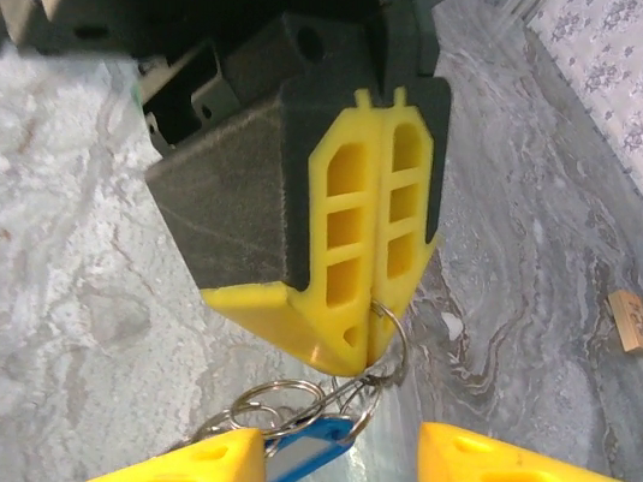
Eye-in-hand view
**Question:** Left or right of the gripper: the small wooden tag @ (638, 339)?
**Answer:** I'm going with right.

**Question:** In the wrist camera image, does the gripper need to move up or down to point straight at the blue plastic tag @ (304, 451)?
**Answer:** In the picture, down.

**Question:** Would the hand remain short of the small wooden tag @ (638, 339) following a 5 in forward move along its axis?
**Answer:** yes

